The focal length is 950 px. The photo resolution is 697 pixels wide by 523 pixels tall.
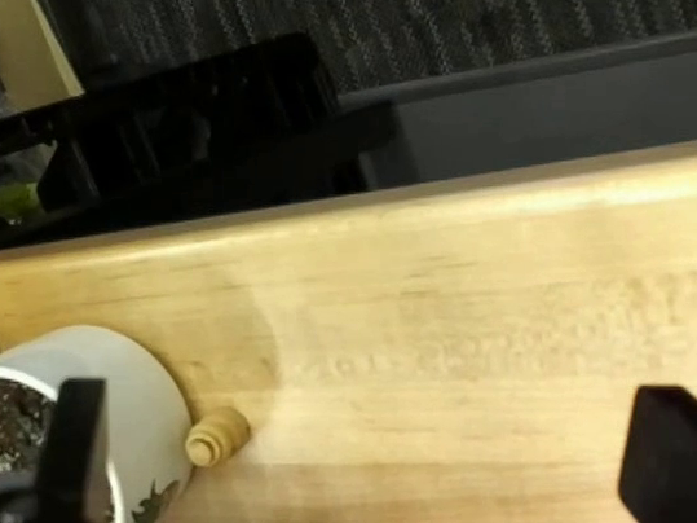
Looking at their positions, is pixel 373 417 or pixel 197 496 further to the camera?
pixel 197 496

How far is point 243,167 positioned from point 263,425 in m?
0.667

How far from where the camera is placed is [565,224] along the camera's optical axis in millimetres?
269

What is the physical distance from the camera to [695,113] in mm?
1207

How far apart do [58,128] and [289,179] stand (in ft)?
0.849

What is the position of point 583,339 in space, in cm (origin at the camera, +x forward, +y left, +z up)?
(27.4, -6.3, -2.2)

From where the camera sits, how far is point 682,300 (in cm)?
26.4

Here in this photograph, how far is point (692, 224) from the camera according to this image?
259mm

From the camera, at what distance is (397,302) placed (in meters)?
0.291

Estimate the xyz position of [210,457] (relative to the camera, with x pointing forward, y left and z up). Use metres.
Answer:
(0.301, 0.045, -0.063)

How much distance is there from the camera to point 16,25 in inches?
47.89

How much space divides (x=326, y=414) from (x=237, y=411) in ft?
0.108

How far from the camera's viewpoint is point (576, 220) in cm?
26.8

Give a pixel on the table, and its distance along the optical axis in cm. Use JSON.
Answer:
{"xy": [658, 289], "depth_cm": 26.5}

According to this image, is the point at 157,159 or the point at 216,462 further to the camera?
the point at 157,159

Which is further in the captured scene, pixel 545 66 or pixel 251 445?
pixel 545 66

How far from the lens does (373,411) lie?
30.1 cm

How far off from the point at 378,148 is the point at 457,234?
1.044 meters
